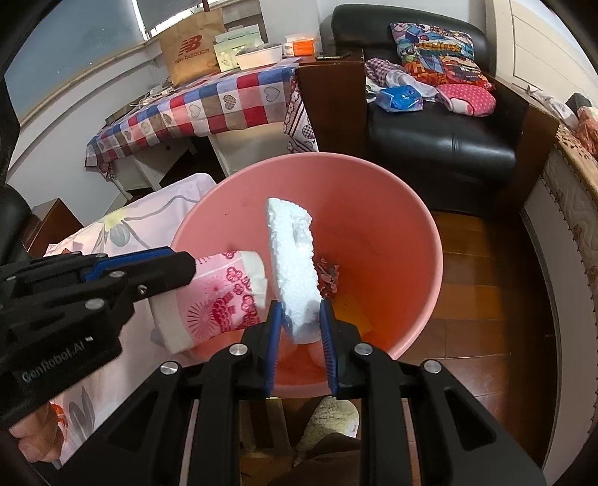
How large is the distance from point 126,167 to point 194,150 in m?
0.516

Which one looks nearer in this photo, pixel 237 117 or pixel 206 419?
pixel 206 419

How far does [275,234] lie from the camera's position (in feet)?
0.494

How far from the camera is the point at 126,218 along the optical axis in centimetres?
26.8

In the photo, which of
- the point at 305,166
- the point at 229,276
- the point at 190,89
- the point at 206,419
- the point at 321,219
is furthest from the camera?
the point at 190,89

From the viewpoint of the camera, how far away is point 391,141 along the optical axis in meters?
0.583

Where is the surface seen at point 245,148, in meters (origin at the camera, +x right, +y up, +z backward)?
(-0.222, 0.398, -0.865)

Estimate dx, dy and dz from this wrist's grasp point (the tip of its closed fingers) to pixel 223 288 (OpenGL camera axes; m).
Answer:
(-0.047, 0.011, -0.004)

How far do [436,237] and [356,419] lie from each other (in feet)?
1.665

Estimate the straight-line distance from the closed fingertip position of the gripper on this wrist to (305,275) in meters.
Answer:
0.023

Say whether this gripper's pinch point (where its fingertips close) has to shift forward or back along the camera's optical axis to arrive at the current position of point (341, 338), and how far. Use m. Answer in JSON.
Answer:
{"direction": "back", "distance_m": 0.041}

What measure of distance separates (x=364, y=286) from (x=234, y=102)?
27.48 inches

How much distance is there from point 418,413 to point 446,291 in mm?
700

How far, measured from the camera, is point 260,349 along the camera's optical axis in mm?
83

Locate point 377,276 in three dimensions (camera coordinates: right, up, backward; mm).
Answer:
(100, -39, -283)

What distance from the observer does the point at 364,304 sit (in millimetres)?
331

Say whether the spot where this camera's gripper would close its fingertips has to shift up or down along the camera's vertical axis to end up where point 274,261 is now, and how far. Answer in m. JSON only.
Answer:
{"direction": "up", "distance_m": 0.027}

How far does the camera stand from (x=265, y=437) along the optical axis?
0.374 m

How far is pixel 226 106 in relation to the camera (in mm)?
651

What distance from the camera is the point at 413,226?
0.180 metres

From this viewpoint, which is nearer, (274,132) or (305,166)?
(305,166)

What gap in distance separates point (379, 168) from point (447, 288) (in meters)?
0.601

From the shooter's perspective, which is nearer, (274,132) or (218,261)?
(218,261)

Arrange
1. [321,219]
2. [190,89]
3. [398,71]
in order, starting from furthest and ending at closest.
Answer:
[190,89]
[398,71]
[321,219]

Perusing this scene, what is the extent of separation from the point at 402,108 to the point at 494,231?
0.612 metres

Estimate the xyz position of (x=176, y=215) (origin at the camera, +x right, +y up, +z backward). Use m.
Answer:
(-0.152, 0.039, -0.255)

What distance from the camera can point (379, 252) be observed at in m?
0.262
